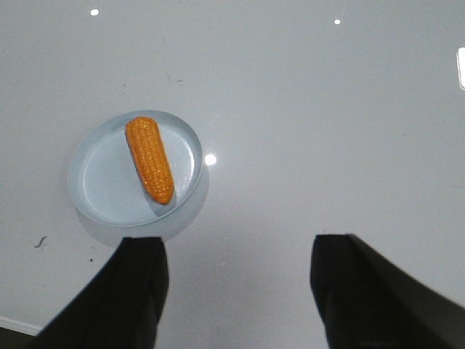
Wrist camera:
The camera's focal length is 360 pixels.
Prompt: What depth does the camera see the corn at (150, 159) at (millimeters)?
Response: 458 mm.

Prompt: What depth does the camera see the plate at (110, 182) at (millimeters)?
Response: 492 mm.

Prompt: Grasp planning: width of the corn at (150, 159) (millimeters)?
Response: 41 mm.

